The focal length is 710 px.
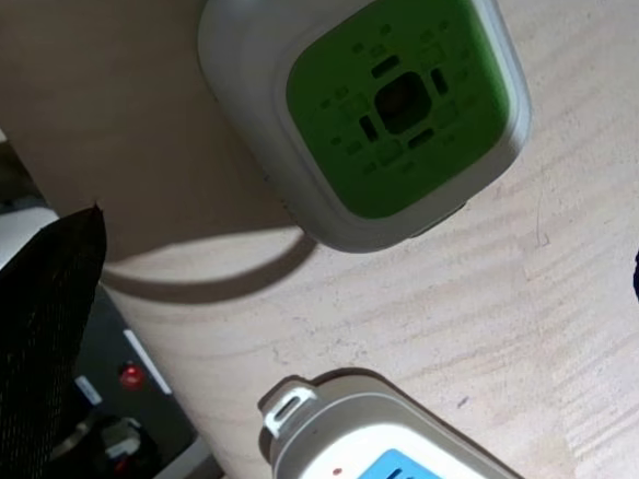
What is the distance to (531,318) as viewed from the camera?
25.9 cm

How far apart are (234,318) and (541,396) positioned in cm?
13.2

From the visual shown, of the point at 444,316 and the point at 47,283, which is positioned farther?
the point at 444,316

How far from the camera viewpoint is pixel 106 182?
0.197 metres

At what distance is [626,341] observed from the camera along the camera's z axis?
0.916 feet

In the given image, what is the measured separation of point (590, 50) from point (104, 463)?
2.557 ft

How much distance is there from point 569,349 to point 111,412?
2.146 feet

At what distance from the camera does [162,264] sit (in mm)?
209

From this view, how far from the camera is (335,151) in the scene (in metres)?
0.121

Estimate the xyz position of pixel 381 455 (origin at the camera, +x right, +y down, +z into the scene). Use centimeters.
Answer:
(2.0, 7.0, 22.5)

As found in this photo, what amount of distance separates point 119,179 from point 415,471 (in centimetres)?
13.3

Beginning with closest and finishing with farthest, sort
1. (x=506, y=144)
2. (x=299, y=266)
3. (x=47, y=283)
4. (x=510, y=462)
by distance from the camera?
1. (x=47, y=283)
2. (x=506, y=144)
3. (x=299, y=266)
4. (x=510, y=462)

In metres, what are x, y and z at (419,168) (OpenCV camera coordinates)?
(0.018, -0.012, 0.127)

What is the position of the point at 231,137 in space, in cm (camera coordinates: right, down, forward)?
(-2.5, -2.8, 19.9)

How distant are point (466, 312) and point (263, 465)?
0.090 metres

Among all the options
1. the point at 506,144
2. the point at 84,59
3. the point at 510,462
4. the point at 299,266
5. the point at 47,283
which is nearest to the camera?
the point at 47,283

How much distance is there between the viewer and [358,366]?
0.244 m

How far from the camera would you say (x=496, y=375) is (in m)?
0.266

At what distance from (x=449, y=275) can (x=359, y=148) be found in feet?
0.414

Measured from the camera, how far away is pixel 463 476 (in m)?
0.243

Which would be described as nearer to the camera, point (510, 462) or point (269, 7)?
point (269, 7)

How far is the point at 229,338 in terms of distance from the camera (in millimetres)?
224

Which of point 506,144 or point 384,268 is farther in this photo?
point 384,268
